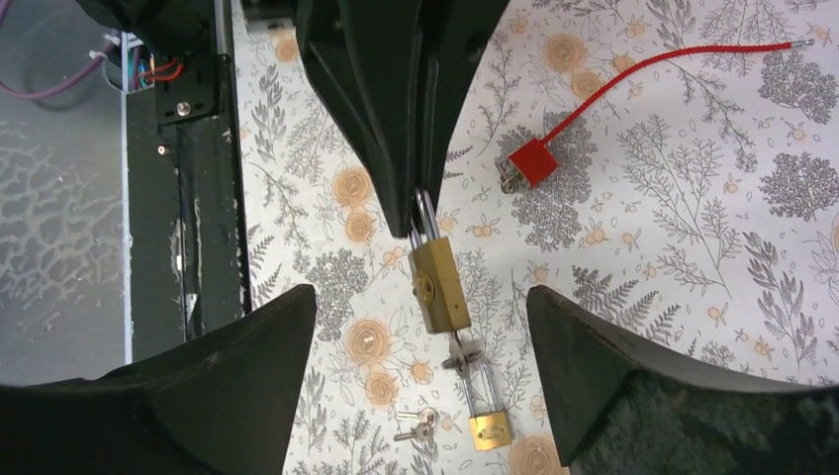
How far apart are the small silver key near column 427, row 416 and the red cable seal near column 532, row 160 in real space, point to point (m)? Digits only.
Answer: 0.24
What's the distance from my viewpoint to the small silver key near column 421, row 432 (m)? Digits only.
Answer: 0.36
